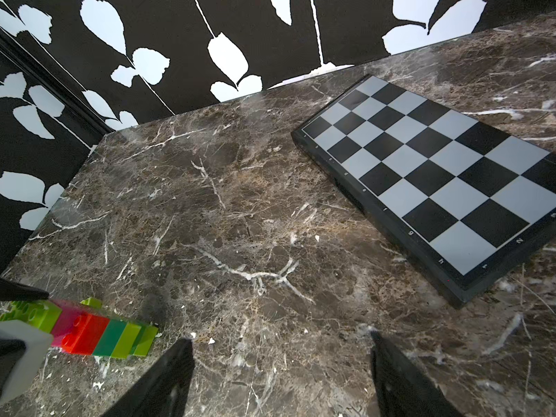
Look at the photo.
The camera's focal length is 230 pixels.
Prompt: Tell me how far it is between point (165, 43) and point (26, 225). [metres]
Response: 0.572

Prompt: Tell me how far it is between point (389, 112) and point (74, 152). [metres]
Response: 0.860

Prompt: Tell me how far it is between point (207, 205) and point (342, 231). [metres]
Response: 0.227

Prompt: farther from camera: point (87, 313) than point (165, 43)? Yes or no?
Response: No

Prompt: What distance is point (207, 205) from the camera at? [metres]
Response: 0.388

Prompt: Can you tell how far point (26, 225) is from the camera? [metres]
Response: 0.621

